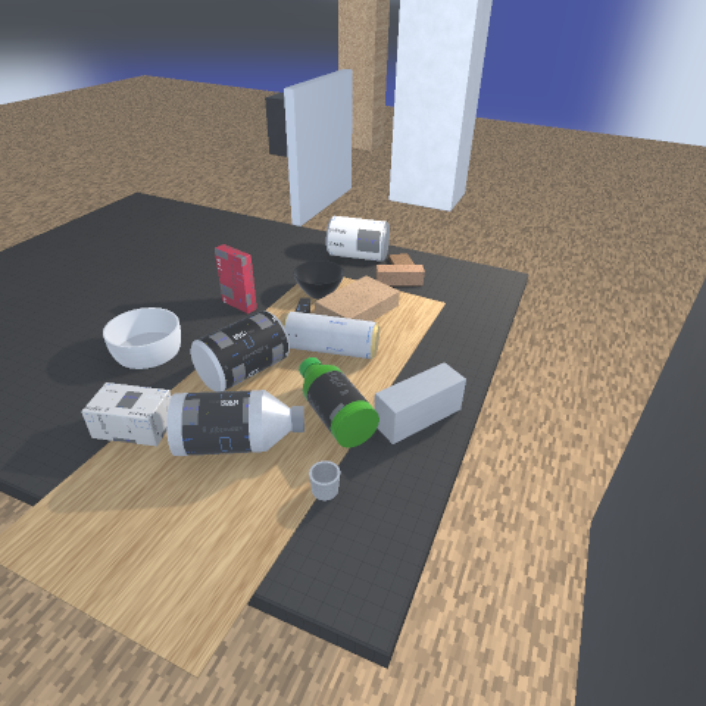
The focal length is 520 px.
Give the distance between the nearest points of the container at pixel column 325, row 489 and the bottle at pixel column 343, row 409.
1.4 inches
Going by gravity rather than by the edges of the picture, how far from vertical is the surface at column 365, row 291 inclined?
90 degrees
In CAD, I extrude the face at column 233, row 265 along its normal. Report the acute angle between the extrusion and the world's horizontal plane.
1 degree
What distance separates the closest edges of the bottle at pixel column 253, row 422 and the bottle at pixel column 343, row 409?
0.6 inches
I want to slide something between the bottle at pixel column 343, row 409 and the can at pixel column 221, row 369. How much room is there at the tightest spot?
1.6 inches
